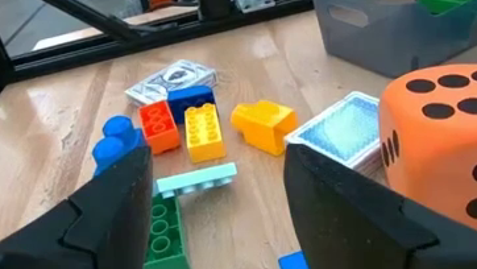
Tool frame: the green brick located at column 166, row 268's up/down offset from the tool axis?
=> About 15.0 cm down.
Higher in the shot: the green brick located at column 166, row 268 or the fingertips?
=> In the shot, the fingertips appear higher than the green brick located at column 166, row 268.
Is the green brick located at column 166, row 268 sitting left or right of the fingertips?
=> From what I can see, left.
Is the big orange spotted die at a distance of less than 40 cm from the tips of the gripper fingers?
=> yes
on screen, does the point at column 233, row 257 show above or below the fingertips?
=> In the picture, the point at column 233, row 257 is below the fingertips.
